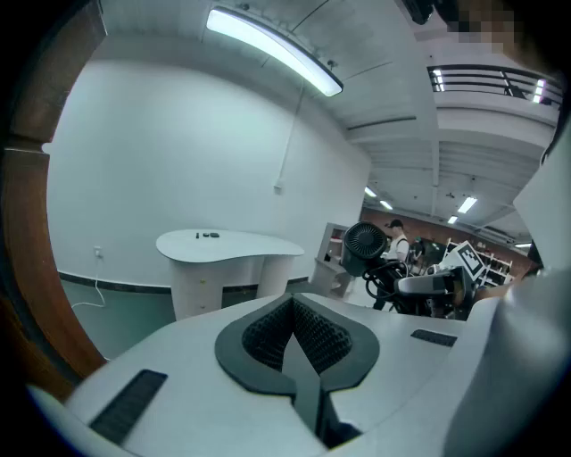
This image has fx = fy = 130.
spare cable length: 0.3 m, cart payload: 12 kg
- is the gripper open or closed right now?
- The gripper looks closed, with its dark fingers meeting at the tip.
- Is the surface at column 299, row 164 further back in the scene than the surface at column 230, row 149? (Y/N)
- Y
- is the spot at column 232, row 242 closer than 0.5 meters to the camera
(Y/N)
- N
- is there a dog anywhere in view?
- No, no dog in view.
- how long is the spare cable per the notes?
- The spare cable is 0.3 m long.
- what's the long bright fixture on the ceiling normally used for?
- Lighting the room.
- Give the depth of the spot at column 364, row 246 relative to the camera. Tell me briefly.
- Roughly 0.20 meters from the viewpoint.
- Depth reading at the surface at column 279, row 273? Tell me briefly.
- Looks like 1.22 meters.
